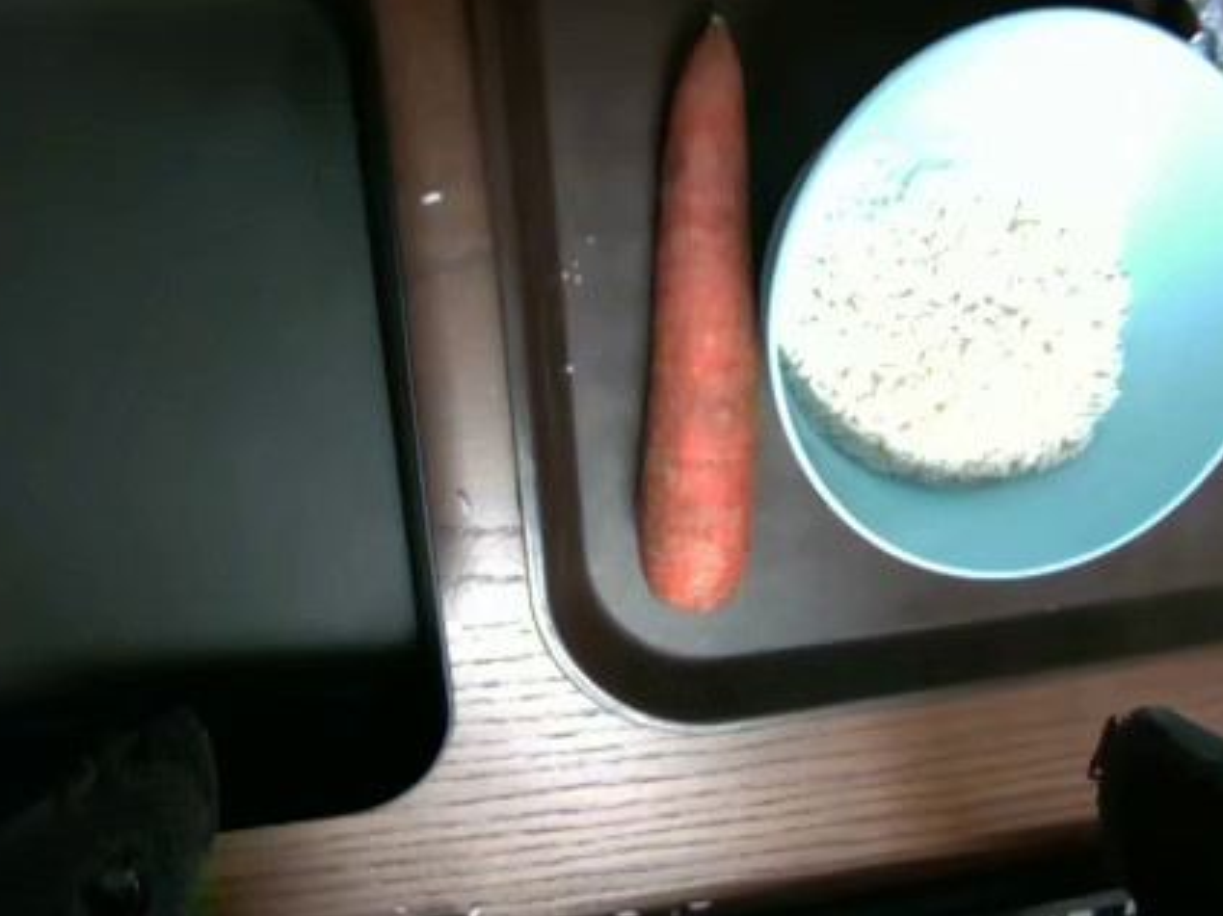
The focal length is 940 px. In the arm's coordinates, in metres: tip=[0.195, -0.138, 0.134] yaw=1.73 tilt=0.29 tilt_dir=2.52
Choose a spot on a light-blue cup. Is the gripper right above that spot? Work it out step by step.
Light-blue cup: at (1062, 102)
Where the gripper would land: (537, 433)
Offset right in the image ≈ 0.117 m
Offset up in the image ≈ 0.075 m
Image right, in the arm's axes = (cos(yaw), sin(yaw)) = (cos(1.73), sin(1.73)) = (-0.159, 0.987)
Image up, in the arm's axes = (-sin(yaw), cos(yaw)) = (-0.987, -0.159)
Move = offset right * image right + offset up * image up = 0.117 * (-0.159, 0.987) + 0.075 * (-0.987, -0.159) = (-0.093, 0.104) m
Goal = tip + move = (0.195, -0.138) + (-0.093, 0.104) = (0.102, -0.034) m
Distance to move = sqrt((-0.093)^2 + 0.104^2) = 0.140 m
Lined up (within 0.02 m)? 0.140 >= 0.02, so no
